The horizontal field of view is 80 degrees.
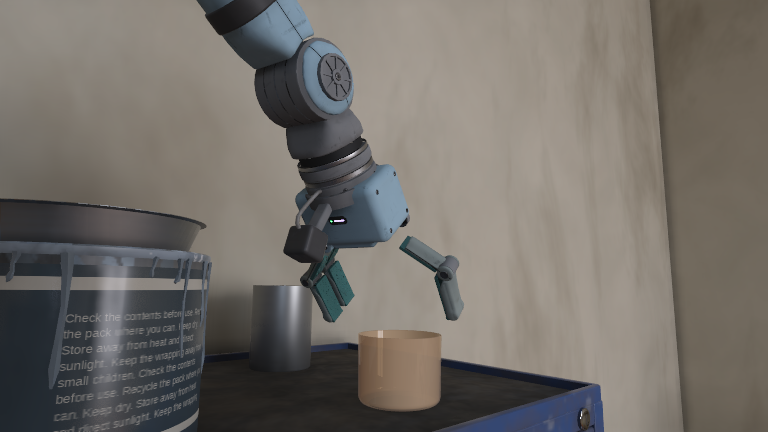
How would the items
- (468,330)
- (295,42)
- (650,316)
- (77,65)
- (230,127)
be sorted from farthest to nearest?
(650,316) > (468,330) > (230,127) > (77,65) > (295,42)

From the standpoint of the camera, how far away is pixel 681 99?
2119 millimetres

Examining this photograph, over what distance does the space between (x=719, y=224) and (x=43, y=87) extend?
232.8 centimetres

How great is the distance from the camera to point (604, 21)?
1854 mm

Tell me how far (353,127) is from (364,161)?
29mm

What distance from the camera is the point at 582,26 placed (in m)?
1.706

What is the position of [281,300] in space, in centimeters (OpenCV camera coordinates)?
(-13.7, 11.3, 61.3)

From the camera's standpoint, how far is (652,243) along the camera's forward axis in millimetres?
1957

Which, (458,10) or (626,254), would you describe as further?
(626,254)

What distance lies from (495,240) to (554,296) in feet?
1.077

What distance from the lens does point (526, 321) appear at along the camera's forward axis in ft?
4.126

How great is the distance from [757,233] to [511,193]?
130.8 centimetres

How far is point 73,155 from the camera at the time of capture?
59.7cm

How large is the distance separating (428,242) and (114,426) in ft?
2.694

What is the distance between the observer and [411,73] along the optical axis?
41.31 inches

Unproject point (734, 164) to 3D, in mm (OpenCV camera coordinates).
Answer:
(1486, -218, 1941)

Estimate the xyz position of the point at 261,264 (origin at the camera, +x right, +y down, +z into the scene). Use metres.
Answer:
(-0.202, 0.080, 0.756)

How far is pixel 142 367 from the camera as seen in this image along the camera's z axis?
262 millimetres

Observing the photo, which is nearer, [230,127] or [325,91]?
[325,91]

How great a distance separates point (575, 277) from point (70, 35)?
141.3cm

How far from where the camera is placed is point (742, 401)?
6.028ft

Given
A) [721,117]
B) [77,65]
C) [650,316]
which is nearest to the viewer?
[77,65]

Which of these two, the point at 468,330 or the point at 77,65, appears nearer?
the point at 77,65
